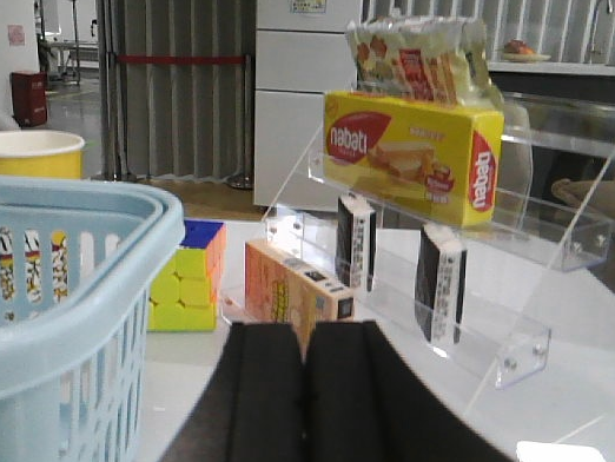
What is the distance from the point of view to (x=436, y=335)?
0.435m

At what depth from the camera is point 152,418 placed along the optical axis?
18.25 inches

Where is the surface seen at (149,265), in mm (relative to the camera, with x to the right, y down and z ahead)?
(-81, 18, 295)

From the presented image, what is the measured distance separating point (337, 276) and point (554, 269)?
19.1cm

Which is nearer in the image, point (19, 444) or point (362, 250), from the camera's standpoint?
point (19, 444)

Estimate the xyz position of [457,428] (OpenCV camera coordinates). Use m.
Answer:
(0.020, 0.027, 0.080)

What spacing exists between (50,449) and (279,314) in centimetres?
31.6

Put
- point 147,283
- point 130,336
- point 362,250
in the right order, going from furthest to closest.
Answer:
point 362,250
point 130,336
point 147,283

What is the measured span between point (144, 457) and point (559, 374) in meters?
0.375

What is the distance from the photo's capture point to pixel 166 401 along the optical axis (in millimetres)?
486

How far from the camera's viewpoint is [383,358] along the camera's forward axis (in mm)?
100

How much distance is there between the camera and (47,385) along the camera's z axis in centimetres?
23.4

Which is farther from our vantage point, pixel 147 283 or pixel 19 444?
pixel 147 283

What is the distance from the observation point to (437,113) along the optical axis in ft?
1.549

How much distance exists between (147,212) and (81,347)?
16.5 centimetres

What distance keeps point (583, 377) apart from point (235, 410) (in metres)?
0.545

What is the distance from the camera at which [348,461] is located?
77 millimetres

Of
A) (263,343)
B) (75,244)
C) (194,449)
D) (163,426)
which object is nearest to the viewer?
(194,449)

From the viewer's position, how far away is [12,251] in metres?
0.404

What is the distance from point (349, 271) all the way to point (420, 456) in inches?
17.29

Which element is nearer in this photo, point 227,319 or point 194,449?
point 194,449

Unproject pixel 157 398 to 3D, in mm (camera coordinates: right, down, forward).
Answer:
(-125, 139, 486)

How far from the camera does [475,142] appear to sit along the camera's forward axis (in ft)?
1.487
